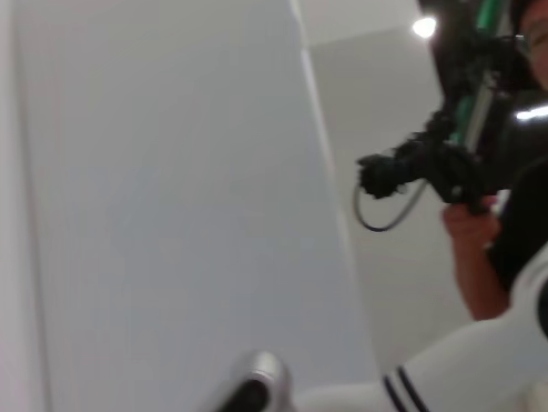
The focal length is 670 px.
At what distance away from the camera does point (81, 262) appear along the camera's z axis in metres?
0.850

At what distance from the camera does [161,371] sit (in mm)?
796

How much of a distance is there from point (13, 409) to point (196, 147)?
0.368m

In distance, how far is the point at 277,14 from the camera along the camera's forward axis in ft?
2.885

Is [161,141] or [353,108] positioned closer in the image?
[161,141]

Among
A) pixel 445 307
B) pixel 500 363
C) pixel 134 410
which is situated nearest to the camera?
pixel 500 363

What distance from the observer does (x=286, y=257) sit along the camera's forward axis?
2.649 feet

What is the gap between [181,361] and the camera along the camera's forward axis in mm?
795

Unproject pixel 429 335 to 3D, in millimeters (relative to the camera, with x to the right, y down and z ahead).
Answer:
(413, 345, 1776)

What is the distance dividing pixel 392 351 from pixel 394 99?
73.3 cm

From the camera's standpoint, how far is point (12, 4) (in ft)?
3.105

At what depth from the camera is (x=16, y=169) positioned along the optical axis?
878mm

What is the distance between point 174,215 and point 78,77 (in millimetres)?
236

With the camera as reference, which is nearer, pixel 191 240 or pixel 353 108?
pixel 191 240

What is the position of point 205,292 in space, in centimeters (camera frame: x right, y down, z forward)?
(-8.2, 10.4, 81.2)

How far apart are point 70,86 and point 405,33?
136.5 centimetres

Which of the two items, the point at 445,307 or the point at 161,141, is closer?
the point at 161,141

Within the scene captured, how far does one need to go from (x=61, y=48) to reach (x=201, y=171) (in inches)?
10.37

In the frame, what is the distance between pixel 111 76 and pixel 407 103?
48.96 inches

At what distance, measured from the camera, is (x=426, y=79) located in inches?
78.59

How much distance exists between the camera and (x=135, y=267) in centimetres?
83.6

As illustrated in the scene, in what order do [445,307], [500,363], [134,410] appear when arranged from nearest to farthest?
1. [500,363]
2. [134,410]
3. [445,307]

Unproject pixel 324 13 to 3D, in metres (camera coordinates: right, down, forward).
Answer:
(0.158, -0.598, 2.125)
